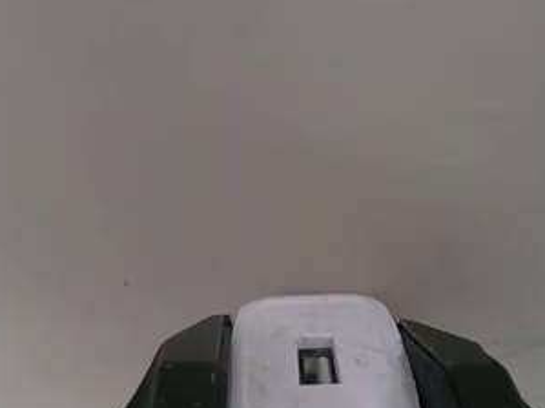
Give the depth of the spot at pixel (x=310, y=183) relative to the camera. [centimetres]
9.9 centimetres
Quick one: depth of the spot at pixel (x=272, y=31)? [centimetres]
9.3 centimetres
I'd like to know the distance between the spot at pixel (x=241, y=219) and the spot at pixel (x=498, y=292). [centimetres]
3.7 centimetres
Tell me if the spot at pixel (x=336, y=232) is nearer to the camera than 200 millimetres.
Yes
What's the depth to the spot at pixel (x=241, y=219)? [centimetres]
10.2 centimetres
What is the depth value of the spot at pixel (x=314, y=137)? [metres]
0.097 metres
